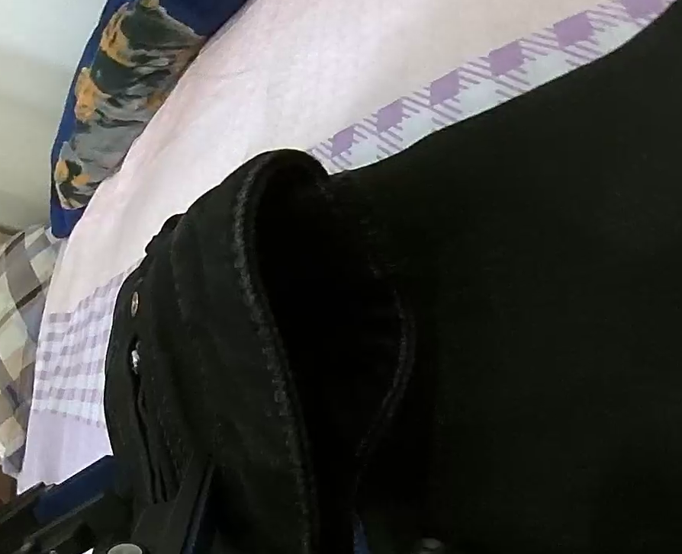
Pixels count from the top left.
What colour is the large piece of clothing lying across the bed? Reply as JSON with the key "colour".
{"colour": "black"}

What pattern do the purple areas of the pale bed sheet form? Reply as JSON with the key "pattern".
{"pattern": "checked"}

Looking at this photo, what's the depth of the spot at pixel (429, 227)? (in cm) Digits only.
11.9

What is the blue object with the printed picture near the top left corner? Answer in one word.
Pillow

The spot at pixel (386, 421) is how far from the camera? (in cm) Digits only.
10.2

